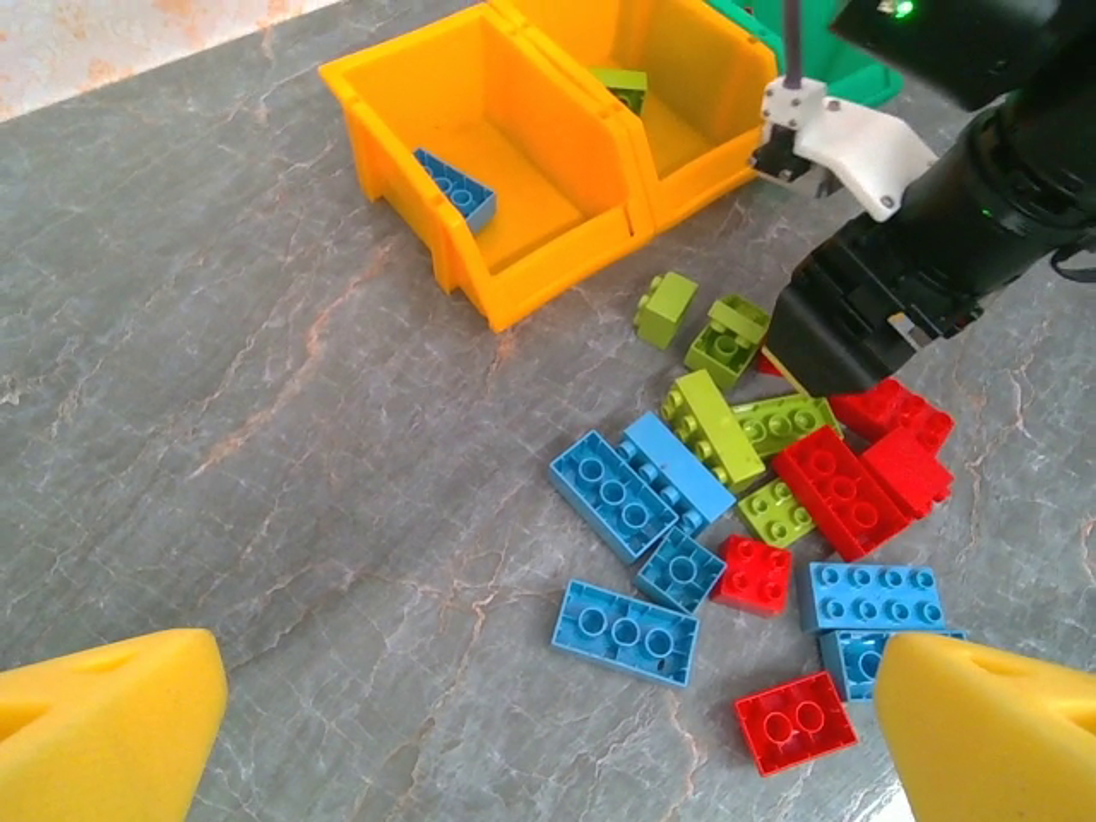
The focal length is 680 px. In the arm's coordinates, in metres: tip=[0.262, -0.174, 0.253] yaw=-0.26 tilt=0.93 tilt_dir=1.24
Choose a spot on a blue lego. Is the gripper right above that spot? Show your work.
Blue lego: at (682, 572)
Going straight down, the gripper lands at: (503, 730)
Error right in the image ~ 0.086 m
Error up in the image ~ 0.072 m
Image right, in the arm's axes = (cos(yaw), sin(yaw)) = (cos(-0.26), sin(-0.26)) = (0.966, -0.257)
Image up, in the arm's axes = (-sin(yaw), cos(yaw)) = (0.257, 0.966)
Move = error right * image right + error up * image up = 0.086 * (0.966, -0.257) + 0.072 * (0.257, 0.966) = (0.102, 0.047) m
Target = tip + move = (0.262, -0.174) + (0.102, 0.047) = (0.364, -0.127) m
Length of the move = sqrt(0.102**2 + 0.047**2) = 0.112 m
Lined up (within 0.02 m)? 0.112 >= 0.02, so no
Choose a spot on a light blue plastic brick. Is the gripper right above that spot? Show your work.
Light blue plastic brick: at (629, 634)
Going straight down, the gripper lands at: (503, 730)
Error right in the image ~ 0.058 m
Error up in the image ~ 0.041 m
Image right, in the arm's axes = (cos(yaw), sin(yaw)) = (cos(-0.26), sin(-0.26)) = (0.966, -0.257)
Image up, in the arm's axes = (-sin(yaw), cos(yaw)) = (0.257, 0.966)
Move = error right * image right + error up * image up = 0.058 * (0.966, -0.257) + 0.041 * (0.257, 0.966) = (0.067, 0.025) m
Target = tip + move = (0.262, -0.174) + (0.067, 0.025) = (0.329, -0.149) m
Length of the move = sqrt(0.067**2 + 0.025**2) = 0.072 m
Lined up (within 0.02 m)? 0.072 >= 0.02, so no
